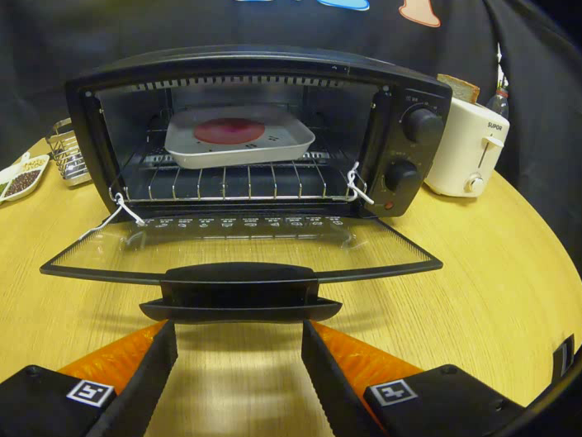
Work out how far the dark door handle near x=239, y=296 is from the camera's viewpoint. I'd estimate 0.140m.
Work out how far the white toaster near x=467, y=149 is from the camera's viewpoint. I'd estimate 0.312m.
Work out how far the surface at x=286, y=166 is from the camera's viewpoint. I'd estimate 0.322m.
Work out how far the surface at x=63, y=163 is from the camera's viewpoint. I'd estimate 0.284m.
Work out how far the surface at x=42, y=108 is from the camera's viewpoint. I'd estimate 0.422m.
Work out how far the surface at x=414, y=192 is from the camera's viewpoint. I'd estimate 0.271m.
